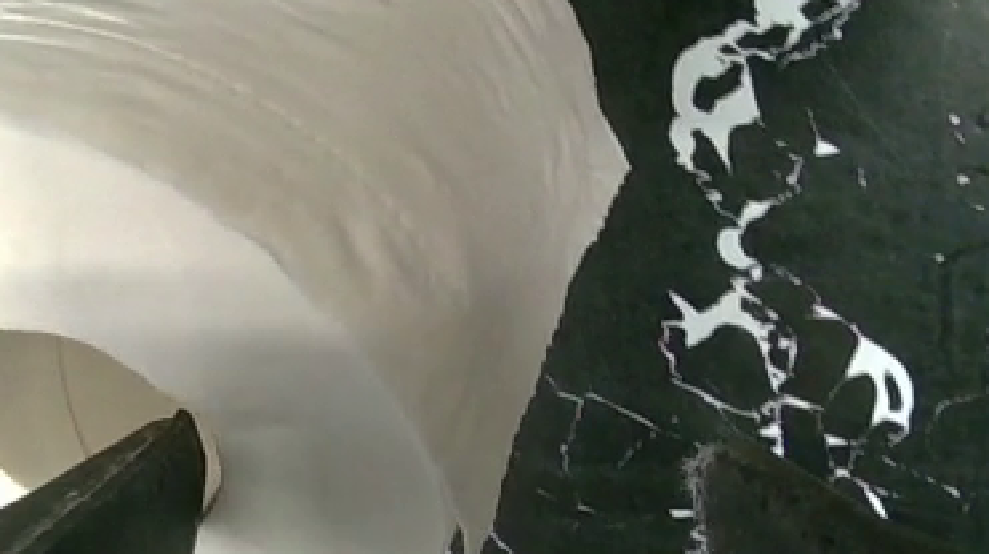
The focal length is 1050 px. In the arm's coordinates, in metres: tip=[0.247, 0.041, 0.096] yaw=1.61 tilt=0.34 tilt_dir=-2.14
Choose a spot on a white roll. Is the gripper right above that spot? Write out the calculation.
White roll: pixel (257, 158)
Spot straight below the gripper: (447, 446)
Gap right in the picture: about -0.018 m
Gap up in the picture: about 0.051 m
Picture right, in the arm's axes = (cos(yaw), sin(yaw)) = (cos(1.61), sin(1.61)) = (-0.039, 0.999)
Picture up, in the arm's axes = (-sin(yaw), cos(yaw)) = (-0.999, -0.039)
Move = gap right * picture right + gap up * picture up = -0.018 * (-0.039, 0.999) + 0.051 * (-0.999, -0.039) = (-0.050, -0.020) m
New position = tip + move = (0.247, 0.041) + (-0.050, -0.020) = (0.197, 0.021) m
Distance to move = sqrt((-0.050)^2 + (-0.020)^2) = 0.054 m
Lined up (within 0.02 m)? 0.054 >= 0.02, so no
